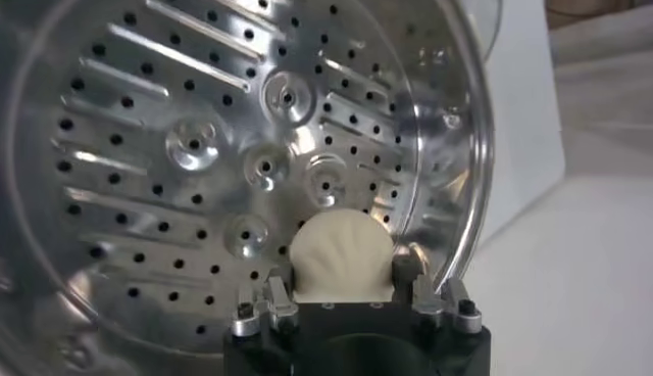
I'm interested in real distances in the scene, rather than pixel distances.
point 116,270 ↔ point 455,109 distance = 0.26 meters
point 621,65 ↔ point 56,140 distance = 1.42 meters
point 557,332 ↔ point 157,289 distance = 0.45 meters
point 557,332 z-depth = 0.41 meters
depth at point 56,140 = 0.19 meters
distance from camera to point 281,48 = 0.24 meters
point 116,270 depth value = 0.21 meters
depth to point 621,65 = 1.05 meters
